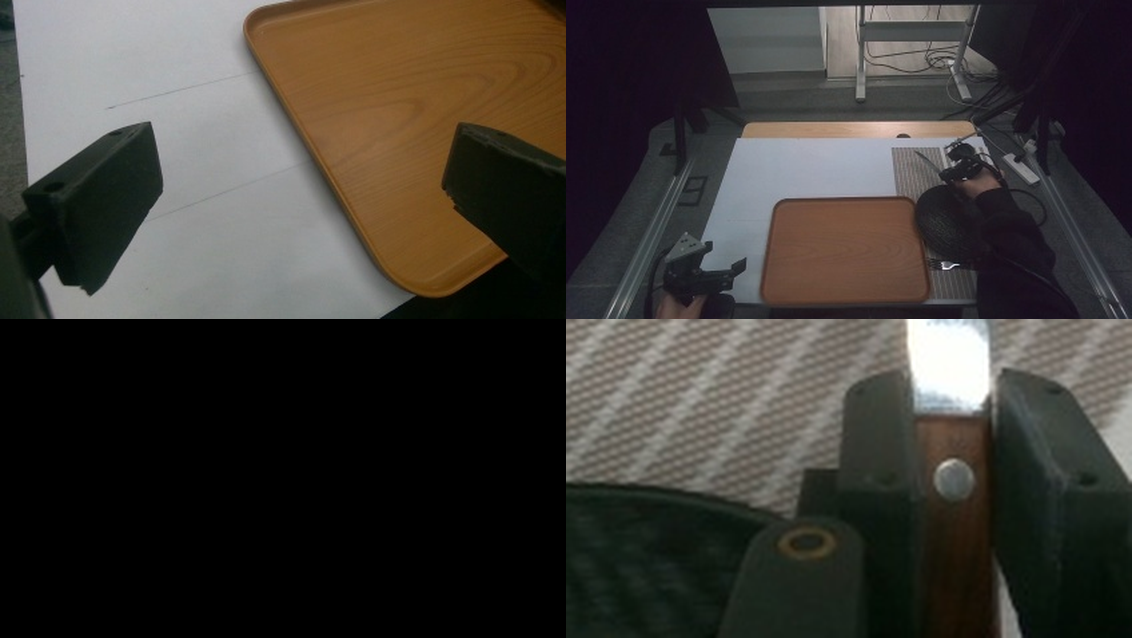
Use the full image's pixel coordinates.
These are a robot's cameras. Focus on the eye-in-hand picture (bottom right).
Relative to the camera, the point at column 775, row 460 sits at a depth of 14.8 cm.
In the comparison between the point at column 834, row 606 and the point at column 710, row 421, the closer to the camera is the point at column 834, row 606.
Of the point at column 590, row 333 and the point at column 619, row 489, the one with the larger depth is the point at column 590, row 333.
